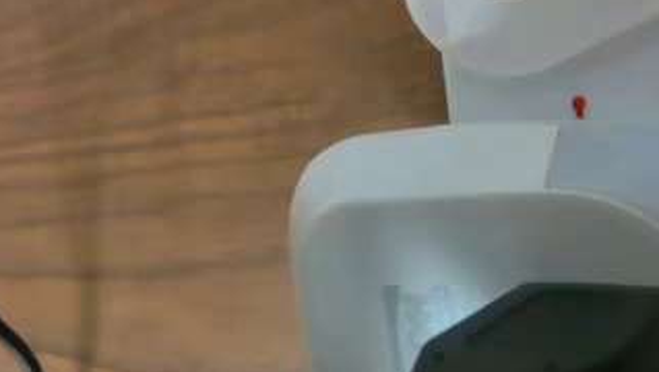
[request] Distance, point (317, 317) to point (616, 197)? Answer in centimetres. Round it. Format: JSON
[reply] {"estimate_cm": 4}
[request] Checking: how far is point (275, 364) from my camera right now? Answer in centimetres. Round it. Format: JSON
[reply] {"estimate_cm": 17}
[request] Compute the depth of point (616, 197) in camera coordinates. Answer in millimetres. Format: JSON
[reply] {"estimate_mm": 61}
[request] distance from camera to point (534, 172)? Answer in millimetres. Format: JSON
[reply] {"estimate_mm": 67}
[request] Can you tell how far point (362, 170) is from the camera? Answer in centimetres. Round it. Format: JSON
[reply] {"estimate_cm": 8}
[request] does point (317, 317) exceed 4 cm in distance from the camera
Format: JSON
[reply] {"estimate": true}
